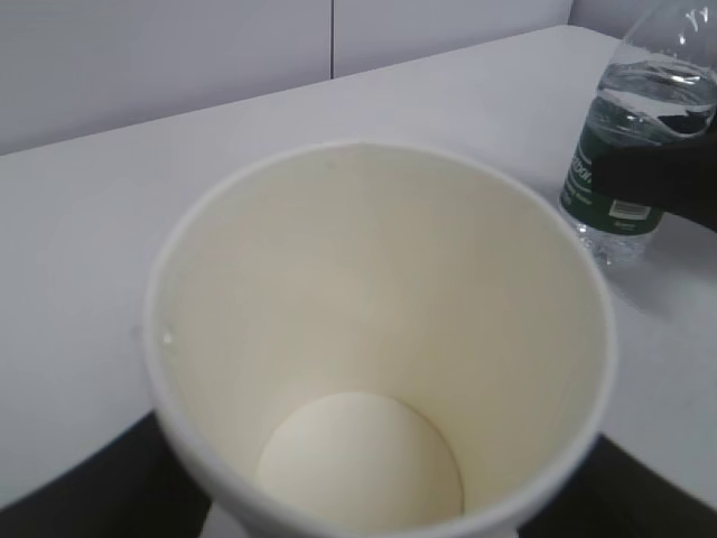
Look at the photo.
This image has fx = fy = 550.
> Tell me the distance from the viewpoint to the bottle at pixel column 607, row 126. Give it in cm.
roughly 26.2 centimeters
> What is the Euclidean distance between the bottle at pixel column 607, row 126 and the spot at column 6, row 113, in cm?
roughly 37.2 centimeters
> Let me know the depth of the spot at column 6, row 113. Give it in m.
roughly 0.373 meters
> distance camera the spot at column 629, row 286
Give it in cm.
roughly 31.7 centimeters
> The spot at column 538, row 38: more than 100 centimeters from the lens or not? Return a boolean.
false
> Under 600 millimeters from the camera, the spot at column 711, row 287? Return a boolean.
true
